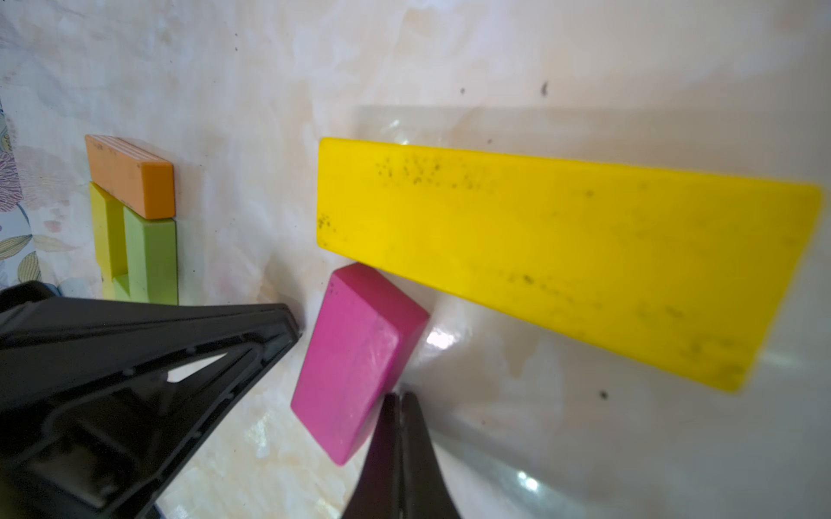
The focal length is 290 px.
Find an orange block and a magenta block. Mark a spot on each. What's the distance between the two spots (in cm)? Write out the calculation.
Orange block: pixel (134, 175), depth ~ 15.6 cm
Magenta block: pixel (370, 325), depth ~ 8.0 cm
Offset in the image plane ~ 14.8 cm
Depth offset = 15.6 - 8.0 = 7.6 cm
Straight-line distance = sqrt(offset in the image plane**2 + depth offset**2) = sqrt(14.8**2 + 7.6**2) = 16.6 cm
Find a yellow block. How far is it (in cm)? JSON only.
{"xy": [642, 260], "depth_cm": 4.8}
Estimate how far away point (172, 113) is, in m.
0.153
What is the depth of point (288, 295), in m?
0.125
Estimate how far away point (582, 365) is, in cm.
6.9
